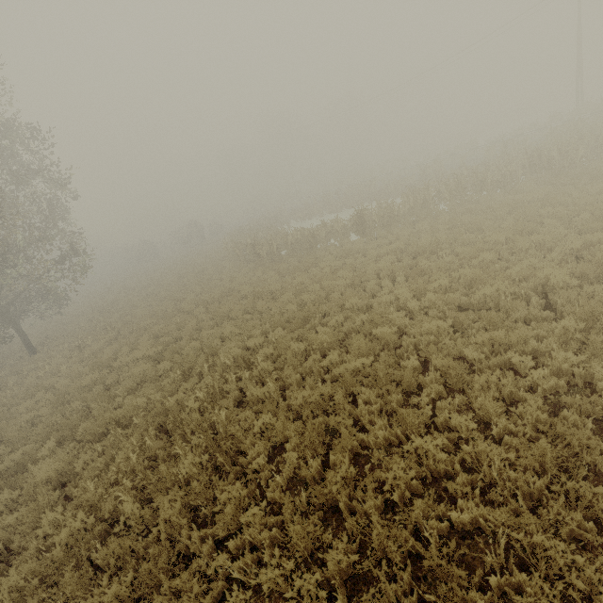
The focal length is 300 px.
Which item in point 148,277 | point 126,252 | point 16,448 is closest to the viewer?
point 16,448

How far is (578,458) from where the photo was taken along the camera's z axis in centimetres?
434

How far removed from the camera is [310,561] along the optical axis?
437 cm

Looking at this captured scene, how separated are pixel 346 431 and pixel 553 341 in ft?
14.6

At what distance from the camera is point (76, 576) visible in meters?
4.94

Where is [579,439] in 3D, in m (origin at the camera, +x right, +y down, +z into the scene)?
(3.85, 1.91, 4.16)

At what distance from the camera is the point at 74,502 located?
5.95 meters

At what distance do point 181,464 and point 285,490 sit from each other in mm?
2185

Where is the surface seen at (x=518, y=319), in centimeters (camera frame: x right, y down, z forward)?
(526, 45, 730)

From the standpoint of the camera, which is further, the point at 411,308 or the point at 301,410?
the point at 411,308

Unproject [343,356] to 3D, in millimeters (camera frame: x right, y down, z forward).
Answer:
(1103, 1450, 7930)

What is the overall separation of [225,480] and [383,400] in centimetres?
350

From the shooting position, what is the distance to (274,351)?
29.8 ft

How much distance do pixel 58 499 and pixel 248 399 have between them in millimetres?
4907

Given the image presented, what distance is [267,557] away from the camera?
14.4 ft

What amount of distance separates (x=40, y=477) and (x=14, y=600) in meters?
2.88

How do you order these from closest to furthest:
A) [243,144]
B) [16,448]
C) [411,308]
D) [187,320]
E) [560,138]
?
[411,308]
[16,448]
[187,320]
[560,138]
[243,144]

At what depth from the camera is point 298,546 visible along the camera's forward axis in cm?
439

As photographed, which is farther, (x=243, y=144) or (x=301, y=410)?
(x=243, y=144)

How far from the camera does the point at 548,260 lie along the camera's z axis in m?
9.20

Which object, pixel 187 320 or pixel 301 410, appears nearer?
pixel 301 410

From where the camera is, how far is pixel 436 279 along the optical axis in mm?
9891

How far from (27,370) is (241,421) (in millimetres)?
15397
